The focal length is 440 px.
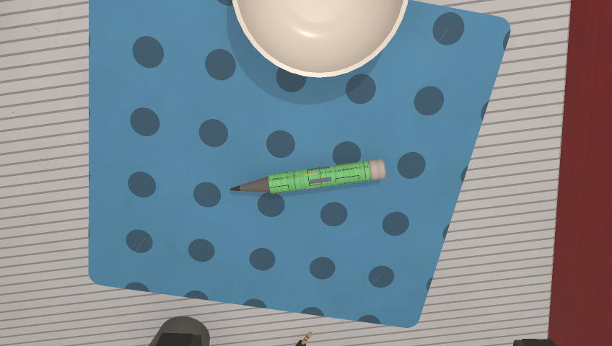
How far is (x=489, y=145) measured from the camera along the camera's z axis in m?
0.345

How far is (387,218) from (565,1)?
202 mm

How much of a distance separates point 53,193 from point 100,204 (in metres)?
0.038

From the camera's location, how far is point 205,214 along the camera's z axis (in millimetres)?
364

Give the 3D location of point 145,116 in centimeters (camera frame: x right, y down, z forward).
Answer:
(-12.1, -4.3, 33.6)

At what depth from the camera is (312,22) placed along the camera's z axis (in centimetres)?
30.9

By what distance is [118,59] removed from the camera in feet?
1.052

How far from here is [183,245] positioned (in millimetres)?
374

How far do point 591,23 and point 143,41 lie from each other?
789mm

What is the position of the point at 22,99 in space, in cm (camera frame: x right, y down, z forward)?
(-21.1, -5.5, 33.1)

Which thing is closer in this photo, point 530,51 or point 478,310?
point 530,51

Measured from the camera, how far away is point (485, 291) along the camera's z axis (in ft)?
1.287

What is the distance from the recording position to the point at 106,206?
36.1 centimetres

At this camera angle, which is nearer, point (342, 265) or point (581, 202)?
point (342, 265)

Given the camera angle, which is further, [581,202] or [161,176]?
[581,202]

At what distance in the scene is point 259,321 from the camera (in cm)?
40.3

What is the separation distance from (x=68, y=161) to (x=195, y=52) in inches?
5.33
